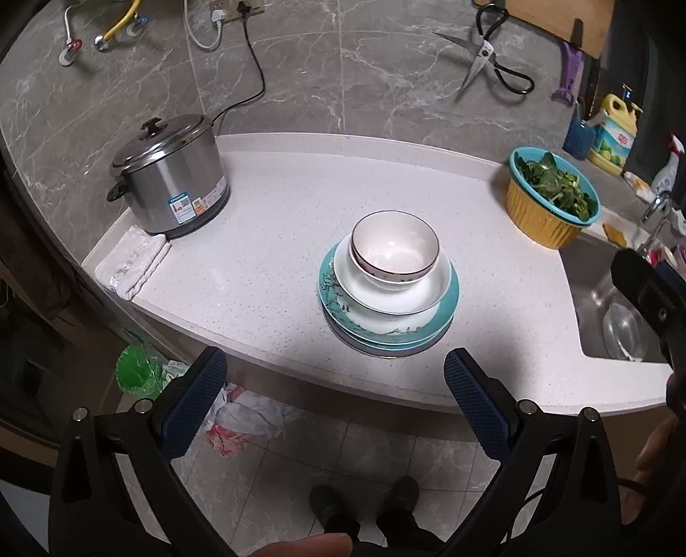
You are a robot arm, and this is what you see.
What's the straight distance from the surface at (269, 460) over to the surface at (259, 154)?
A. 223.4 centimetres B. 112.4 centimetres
B.

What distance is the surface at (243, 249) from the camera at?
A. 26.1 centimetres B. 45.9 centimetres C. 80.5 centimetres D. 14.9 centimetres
B.

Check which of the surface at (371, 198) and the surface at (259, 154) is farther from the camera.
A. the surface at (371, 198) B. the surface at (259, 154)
B.

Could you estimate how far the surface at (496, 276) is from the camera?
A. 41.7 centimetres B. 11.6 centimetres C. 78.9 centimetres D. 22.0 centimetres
A.

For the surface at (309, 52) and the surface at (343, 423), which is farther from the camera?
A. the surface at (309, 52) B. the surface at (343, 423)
B.

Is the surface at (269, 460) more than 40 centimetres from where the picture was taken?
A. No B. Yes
B.

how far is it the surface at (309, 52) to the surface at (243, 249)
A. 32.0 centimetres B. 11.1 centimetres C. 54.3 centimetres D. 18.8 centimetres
C.

